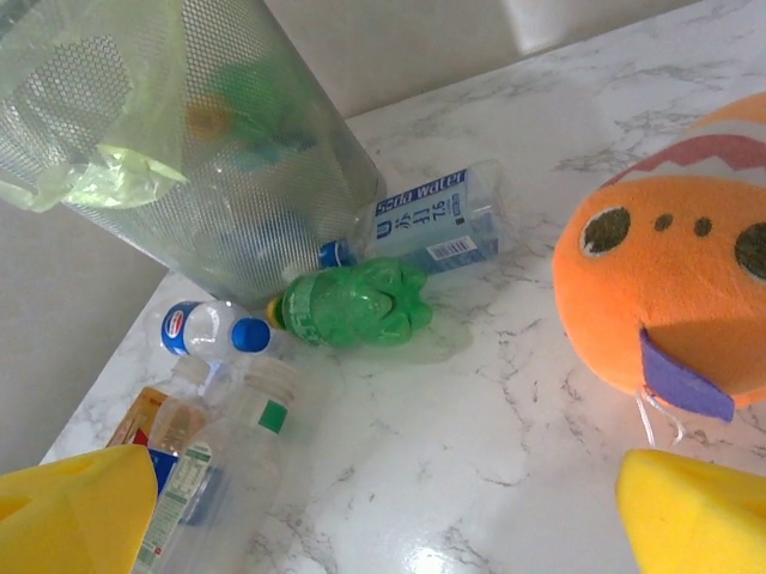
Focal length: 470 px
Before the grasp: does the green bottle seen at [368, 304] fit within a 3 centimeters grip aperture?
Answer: no
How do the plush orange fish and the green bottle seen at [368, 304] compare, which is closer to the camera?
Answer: the plush orange fish
